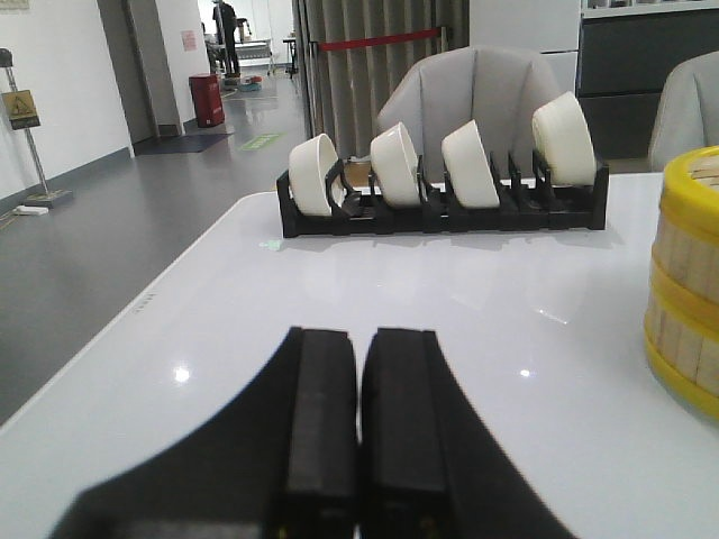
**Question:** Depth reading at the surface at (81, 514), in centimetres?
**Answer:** about 6.1 centimeters

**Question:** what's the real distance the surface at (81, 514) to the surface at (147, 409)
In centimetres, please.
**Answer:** about 39.8 centimeters

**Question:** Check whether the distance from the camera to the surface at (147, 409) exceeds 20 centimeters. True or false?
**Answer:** true

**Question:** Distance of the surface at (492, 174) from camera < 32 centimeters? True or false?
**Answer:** false

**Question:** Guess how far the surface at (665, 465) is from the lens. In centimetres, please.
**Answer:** about 33.0 centimeters

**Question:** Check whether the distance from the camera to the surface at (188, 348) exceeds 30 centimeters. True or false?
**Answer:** true

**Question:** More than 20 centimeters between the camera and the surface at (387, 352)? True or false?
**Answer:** false

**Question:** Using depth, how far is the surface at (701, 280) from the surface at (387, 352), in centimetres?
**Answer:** about 32.6 centimeters

